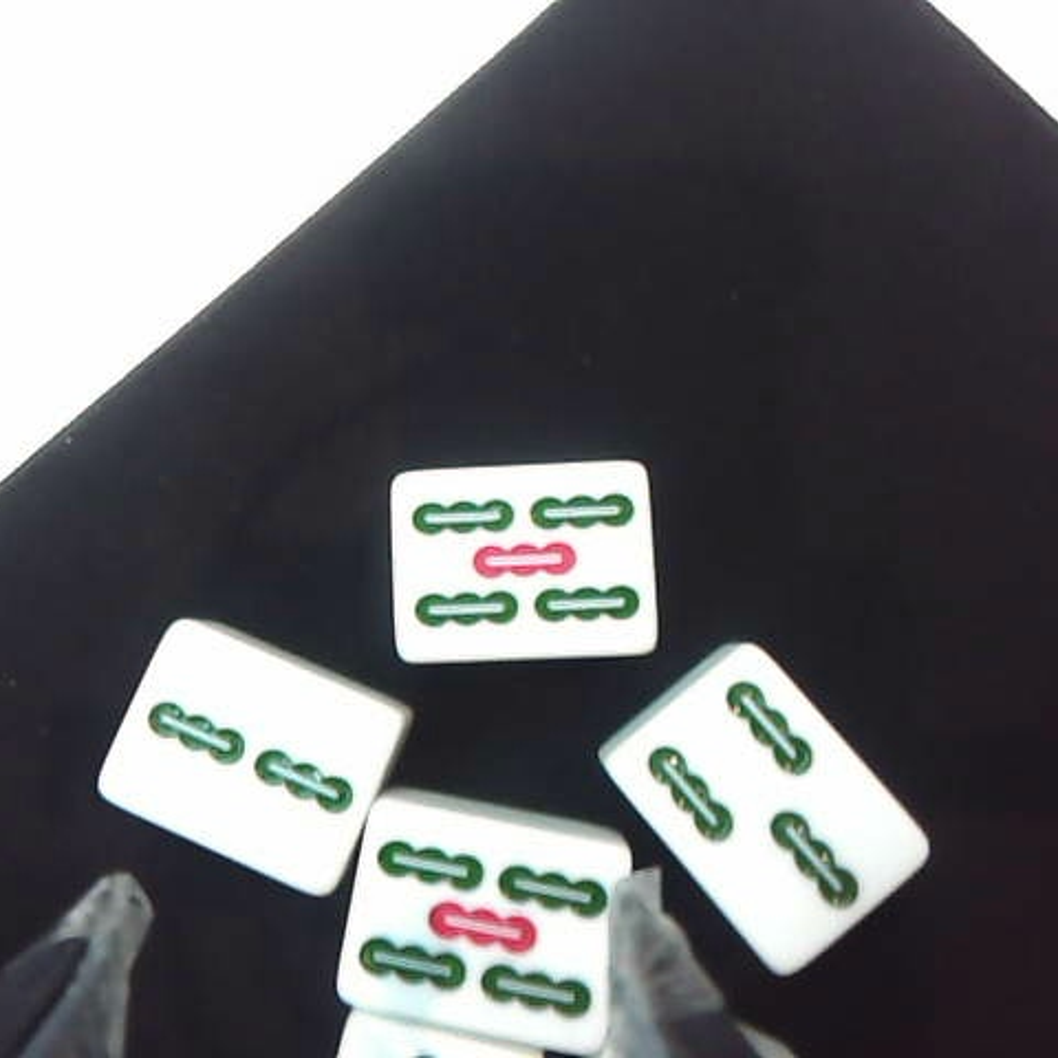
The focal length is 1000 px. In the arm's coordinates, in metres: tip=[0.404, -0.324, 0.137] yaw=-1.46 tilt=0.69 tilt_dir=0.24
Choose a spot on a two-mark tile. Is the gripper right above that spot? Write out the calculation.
Two-mark tile: at (254, 752)
Where the gripper would land: (448, 842)
Offset right in the image: about -0.033 m
Offset up in the image: about 0.014 m
Image right, in the arm's axes = (cos(yaw), sin(yaw)) = (cos(-1.46), sin(-1.46)) = (0.111, -0.994)
Image up, in the arm's axes = (-sin(yaw), cos(yaw)) = (0.994, 0.111)
Move = offset right * image right + offset up * image up = -0.033 * (0.111, -0.994) + 0.014 * (0.994, 0.111) = (0.010, 0.034) m
Target = tip + move = (0.404, -0.324) + (0.010, 0.034) = (0.414, -0.290) m
Length of the move = sqrt(0.010^2 + 0.034^2) = 0.035 m
Lined up (within 0.02 m)? 0.035 >= 0.02, so no
